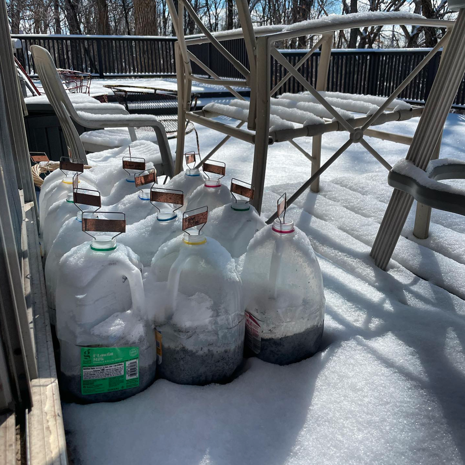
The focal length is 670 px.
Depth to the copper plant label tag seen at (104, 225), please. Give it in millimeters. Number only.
1058
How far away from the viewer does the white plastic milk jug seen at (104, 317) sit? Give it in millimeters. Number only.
1030
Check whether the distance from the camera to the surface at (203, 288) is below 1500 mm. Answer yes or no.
yes
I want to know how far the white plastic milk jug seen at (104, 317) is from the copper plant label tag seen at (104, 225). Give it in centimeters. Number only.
14.4
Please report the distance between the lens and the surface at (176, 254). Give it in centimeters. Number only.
106.9
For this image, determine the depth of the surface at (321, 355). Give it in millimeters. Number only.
1173
